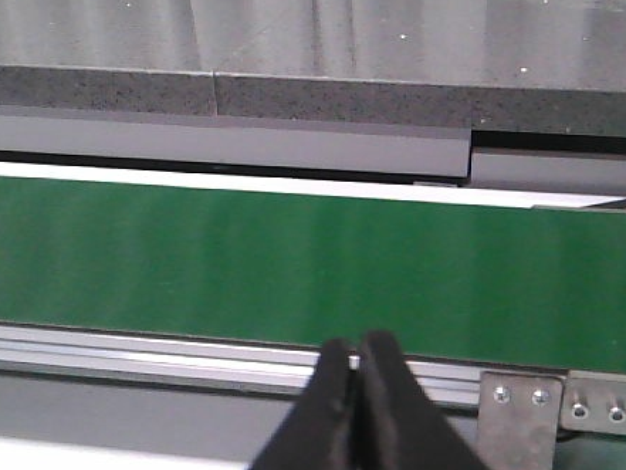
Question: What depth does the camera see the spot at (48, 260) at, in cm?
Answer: 38.4 centimeters

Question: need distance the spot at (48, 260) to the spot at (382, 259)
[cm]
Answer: 17.8 centimeters

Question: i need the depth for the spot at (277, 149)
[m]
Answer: 0.637 meters

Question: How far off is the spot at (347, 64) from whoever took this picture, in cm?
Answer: 62.6 centimeters

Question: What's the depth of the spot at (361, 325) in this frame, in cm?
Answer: 32.7 centimeters

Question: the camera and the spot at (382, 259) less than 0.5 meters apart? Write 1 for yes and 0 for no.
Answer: 1

